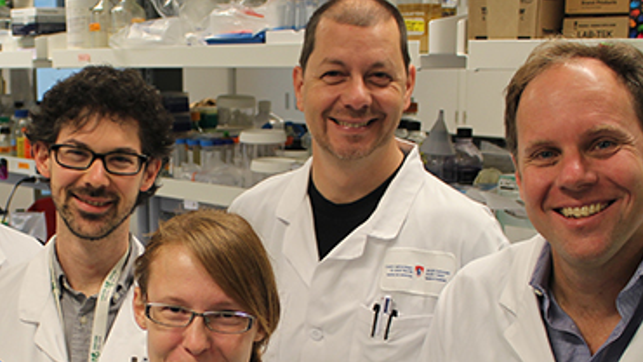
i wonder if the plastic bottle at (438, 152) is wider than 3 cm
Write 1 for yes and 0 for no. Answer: 1
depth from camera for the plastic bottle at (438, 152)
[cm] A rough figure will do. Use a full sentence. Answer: In camera coordinates, the plastic bottle at (438, 152) has a depth of 241 cm.
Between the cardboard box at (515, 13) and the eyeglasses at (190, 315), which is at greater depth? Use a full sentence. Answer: Comparing the eyeglasses at (190, 315) and the cardboard box at (515, 13), the more distant object is the cardboard box.
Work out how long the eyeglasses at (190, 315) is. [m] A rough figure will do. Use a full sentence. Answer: At full length, the eyeglasses at (190, 315) measures close to 0.13 m.
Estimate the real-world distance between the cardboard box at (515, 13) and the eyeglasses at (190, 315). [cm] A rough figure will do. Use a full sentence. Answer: Going straight from the cardboard box at (515, 13) to the eyeglasses at (190, 315) covers 90 cm.
